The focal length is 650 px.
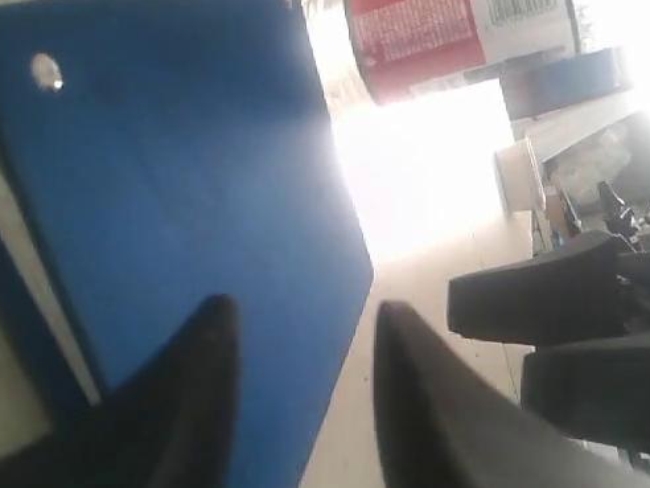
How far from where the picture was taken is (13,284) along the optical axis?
13.3cm

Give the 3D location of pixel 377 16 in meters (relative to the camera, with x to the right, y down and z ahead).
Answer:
(0.023, -0.099, 0.278)

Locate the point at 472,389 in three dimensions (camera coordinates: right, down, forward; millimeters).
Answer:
(19, 19, 88)

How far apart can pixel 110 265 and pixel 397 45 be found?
192mm

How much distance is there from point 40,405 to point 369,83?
204mm

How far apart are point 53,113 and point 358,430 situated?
0.22 meters

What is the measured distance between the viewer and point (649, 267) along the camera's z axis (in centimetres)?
30.1

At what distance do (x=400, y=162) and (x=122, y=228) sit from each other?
1.249ft

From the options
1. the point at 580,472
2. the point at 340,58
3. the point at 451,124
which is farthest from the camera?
the point at 451,124

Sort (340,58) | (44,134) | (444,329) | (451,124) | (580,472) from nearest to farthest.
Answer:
(580,472)
(44,134)
(340,58)
(444,329)
(451,124)

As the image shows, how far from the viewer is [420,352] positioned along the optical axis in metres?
0.10

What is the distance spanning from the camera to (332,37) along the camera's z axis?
0.940ft

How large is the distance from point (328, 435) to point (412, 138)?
339 mm

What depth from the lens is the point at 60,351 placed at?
13.6cm

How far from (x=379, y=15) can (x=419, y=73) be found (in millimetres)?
31

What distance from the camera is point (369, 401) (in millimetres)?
317

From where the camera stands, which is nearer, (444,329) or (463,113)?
(444,329)

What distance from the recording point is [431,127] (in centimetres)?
65.6

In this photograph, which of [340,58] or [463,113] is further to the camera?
[463,113]

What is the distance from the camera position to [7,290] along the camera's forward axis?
0.13 metres

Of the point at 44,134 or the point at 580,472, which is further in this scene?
the point at 44,134

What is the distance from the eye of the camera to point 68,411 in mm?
140

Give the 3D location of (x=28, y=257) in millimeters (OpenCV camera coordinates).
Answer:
(-61, 3, 134)
